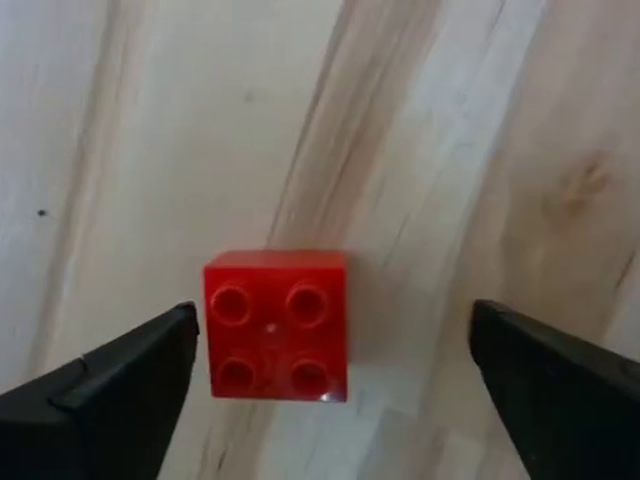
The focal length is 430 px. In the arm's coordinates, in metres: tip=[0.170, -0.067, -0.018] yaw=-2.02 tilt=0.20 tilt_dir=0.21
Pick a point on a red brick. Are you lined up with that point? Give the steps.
Red brick: pixel (274, 343)
Spot straight below the gripper: (339, 319)
Offset right in the picture ≈ -0.012 m
Offset up in the picture ≈ 0.006 m, ignoring height (the point only appears below the landing spot because of the viewpoint)
Picture right, in the arm's axes = (cos(yaw), sin(yaw)) = (cos(-2.02), sin(-2.02)) = (-0.434, -0.901)
Picture up, in the arm's axes = (-sin(yaw), cos(yaw)) = (0.901, -0.434)
Move = offset right · picture right + offset up · picture up = -0.012 · (-0.434, -0.901) + 0.006 · (0.901, -0.434) = (0.011, 0.008) m
New position = tip + move = (0.170, -0.067) + (0.011, 0.008) = (0.181, -0.059) m
Distance to move = √(0.011² + 0.008²) = 0.014 m
Lined up (within 0.02 m)? 0.014 < 0.02, so yes
